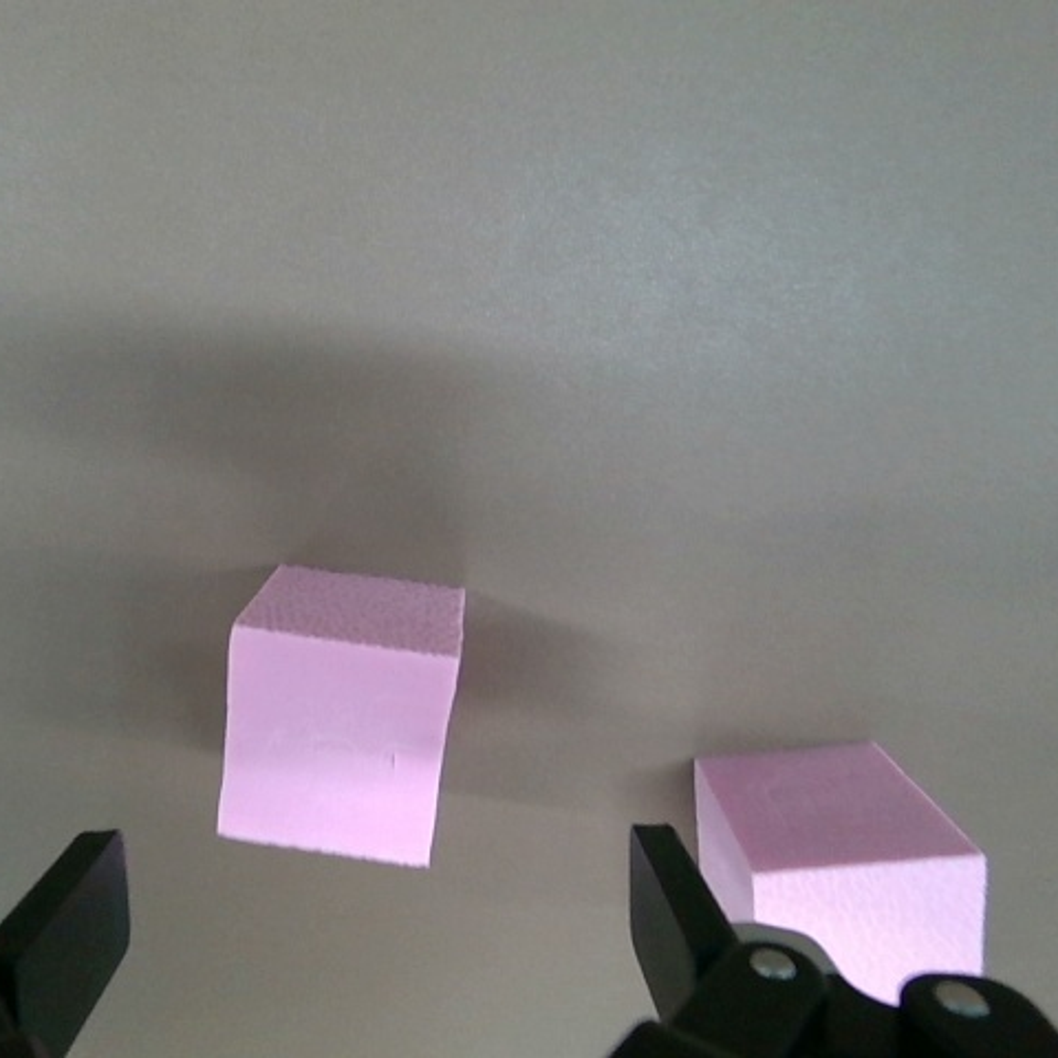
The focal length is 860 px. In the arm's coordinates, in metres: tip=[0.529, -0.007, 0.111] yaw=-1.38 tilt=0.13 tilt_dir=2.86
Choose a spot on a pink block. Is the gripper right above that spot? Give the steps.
Pink block: at (344, 662)
Spot straight below the gripper: (404, 712)
Offset right in the picture ~ -0.015 m
Offset up in the picture ~ 0.014 m
Picture right, in the arm's axes = (cos(yaw), sin(yaw)) = (cos(-1.38), sin(-1.38)) = (0.190, -0.982)
Picture up, in the arm's axes = (-sin(yaw), cos(yaw)) = (0.982, 0.190)
Move = offset right * picture right + offset up * picture up = -0.015 * (0.190, -0.982) + 0.014 * (0.982, 0.190) = (0.011, 0.017) m
Goal = tip + move = (0.529, -0.007) + (0.011, 0.017) = (0.540, 0.010) m
Distance to move = sqrt(0.011**2 + 0.017**2) = 0.02025 m
Lined up (within 0.02 m)? 0.02025 >= 0.02, so no
